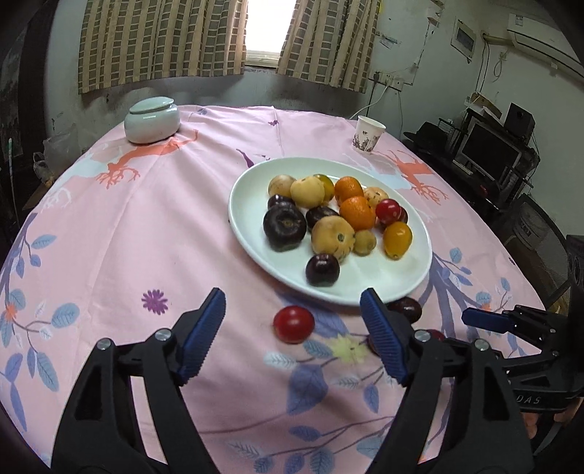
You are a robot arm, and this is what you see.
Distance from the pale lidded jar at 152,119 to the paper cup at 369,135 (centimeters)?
48.3 cm

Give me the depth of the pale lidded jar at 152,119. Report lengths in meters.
0.357 m

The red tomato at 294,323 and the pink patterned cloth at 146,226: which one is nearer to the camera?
the red tomato

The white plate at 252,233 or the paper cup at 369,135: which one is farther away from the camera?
the paper cup

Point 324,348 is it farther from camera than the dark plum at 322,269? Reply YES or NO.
NO

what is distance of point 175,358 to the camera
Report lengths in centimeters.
6.4 cm

